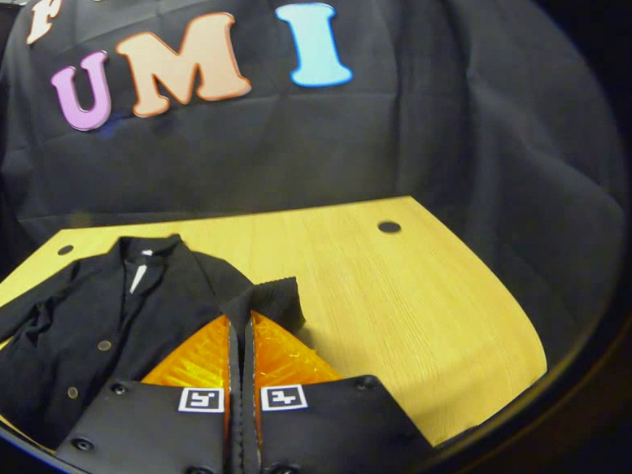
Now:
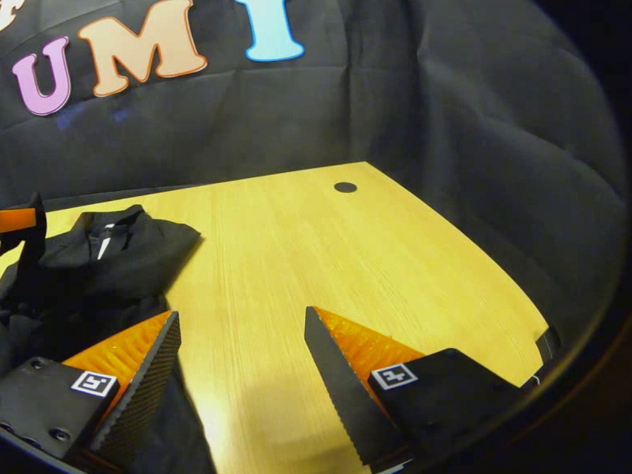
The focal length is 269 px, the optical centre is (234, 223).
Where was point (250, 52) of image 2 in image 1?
[296, 75]
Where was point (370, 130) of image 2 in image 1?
[419, 163]
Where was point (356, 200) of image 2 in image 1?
[398, 241]
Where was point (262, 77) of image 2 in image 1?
[308, 103]
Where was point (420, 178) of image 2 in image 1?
[465, 215]
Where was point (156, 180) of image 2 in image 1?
[197, 205]
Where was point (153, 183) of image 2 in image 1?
[193, 208]
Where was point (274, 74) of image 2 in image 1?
[321, 100]
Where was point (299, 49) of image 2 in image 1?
[347, 73]
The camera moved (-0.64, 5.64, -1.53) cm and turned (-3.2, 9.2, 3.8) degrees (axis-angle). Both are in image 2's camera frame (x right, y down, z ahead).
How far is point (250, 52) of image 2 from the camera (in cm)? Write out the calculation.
Match in image 1: (296, 75)
Lens distortion: too large to triangulate
Estimated depth ≈ 60.4 cm
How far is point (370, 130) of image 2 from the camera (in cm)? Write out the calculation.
Match in image 1: (419, 163)
Lens distortion: too large to triangulate
Estimated depth ≈ 70.2 cm
